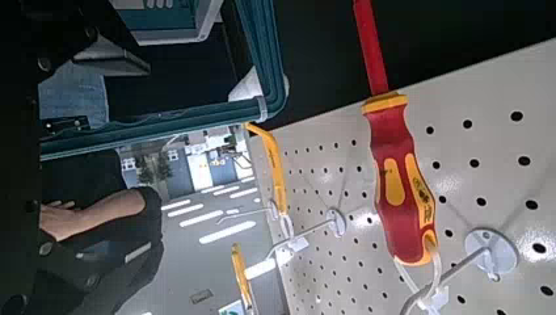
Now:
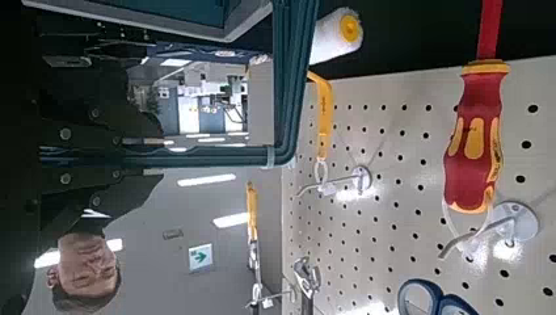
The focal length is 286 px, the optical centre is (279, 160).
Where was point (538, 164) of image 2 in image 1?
[492, 183]
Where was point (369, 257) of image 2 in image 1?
[366, 308]
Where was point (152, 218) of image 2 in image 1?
[178, 284]
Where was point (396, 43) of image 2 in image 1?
[334, 79]
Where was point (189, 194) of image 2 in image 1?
[210, 251]
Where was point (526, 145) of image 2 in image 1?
[474, 163]
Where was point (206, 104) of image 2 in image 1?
[214, 157]
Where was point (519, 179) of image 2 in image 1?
[480, 201]
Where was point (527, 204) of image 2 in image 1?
[496, 229]
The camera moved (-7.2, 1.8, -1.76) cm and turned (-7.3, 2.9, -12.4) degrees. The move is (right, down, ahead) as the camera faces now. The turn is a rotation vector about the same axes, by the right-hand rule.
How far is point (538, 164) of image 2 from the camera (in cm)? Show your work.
In image 1: (492, 183)
Lens distortion: small
Corrected for the turn = (492, 183) rotated by (7.3, -2.9, 12.4) degrees = (463, 188)
Disparity in x = 463 - 538 = -75 px
Pixels from centre = 463 - 279 = 184 px
Depth = (focal length * move right - pixels from centre * move ahead) / disparity = (286 * (-7.2) - 184 * (-1.76)) / (-75) = (-2059.2 - (-323.84)) / (-75) = -1735.36 / (-75) = 23.1 cm
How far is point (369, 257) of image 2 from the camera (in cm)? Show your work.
In image 1: (366, 308)
Lens distortion: small
Corrected for the turn = (366, 308) rotated by (7.3, -2.9, 12.4) degrees = (318, 276)
Disparity in x = 318 - 369 = -51 px
Pixels from centre = 318 - 279 = 39 px
Depth = (focal length * move right - pixels from centre * move ahead) / disparity = (286 * (-7.2) - 39 * (-1.76)) / (-51) = (-2059.2 - (-68.64)) / (-51) = -1990.56 / (-51) = 39.0 cm
